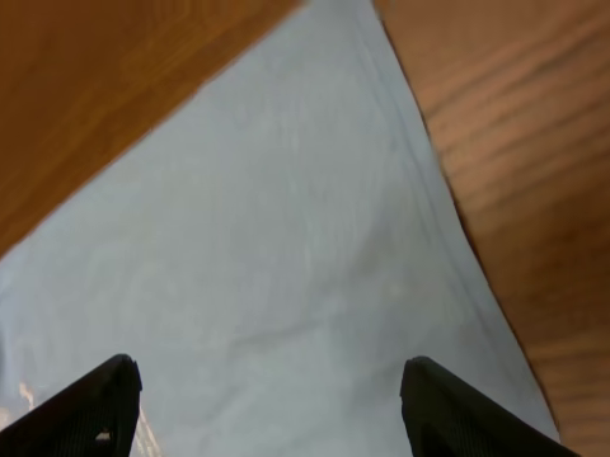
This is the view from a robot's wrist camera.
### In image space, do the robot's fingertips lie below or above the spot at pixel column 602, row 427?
above

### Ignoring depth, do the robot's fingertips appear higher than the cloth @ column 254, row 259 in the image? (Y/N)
N

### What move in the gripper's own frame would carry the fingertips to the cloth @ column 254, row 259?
0.4 in to the left, then 1.8 in down, then 5.5 in forward

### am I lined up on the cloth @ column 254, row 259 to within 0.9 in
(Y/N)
N

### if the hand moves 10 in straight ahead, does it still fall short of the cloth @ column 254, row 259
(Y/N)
N

